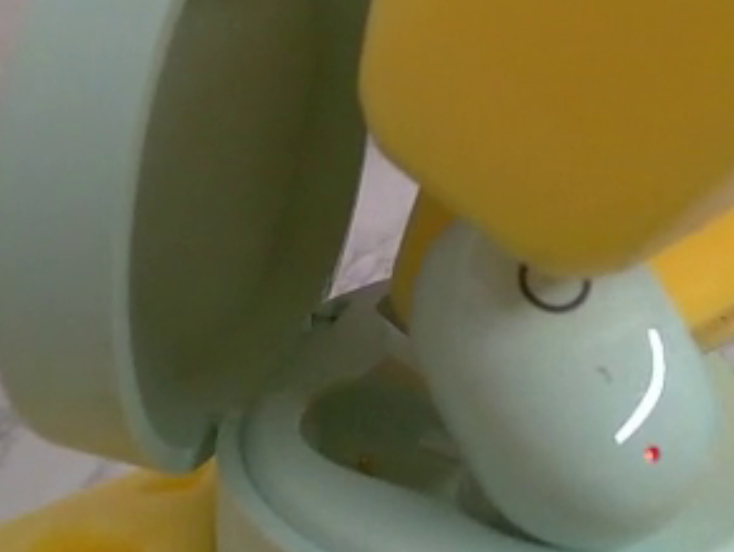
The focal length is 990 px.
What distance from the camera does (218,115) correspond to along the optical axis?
0.253 feet

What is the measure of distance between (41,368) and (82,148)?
0.044ft

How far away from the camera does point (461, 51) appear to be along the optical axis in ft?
0.141

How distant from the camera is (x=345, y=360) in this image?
0.076 meters

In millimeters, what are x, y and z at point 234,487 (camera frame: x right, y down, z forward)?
(-8, 13, 63)

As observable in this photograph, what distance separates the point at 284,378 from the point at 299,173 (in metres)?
0.027

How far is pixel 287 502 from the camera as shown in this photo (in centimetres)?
6.0

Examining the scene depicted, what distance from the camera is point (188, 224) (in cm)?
7.7

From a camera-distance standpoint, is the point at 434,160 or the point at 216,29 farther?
the point at 216,29

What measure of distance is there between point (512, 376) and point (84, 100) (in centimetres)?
2.7

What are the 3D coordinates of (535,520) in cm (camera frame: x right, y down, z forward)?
(0.9, 1.3, 5.5)

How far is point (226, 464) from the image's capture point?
0.065 meters

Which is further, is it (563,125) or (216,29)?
(216,29)

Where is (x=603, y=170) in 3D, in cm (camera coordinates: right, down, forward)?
(1.0, -0.5, 4.1)

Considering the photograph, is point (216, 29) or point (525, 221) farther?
point (216, 29)

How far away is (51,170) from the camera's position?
52 millimetres

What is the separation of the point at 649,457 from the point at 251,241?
4.5cm

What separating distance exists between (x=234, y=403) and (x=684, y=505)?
0.112 feet

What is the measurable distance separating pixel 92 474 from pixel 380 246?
7.82 inches

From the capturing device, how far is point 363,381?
74mm

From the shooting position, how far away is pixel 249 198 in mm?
87
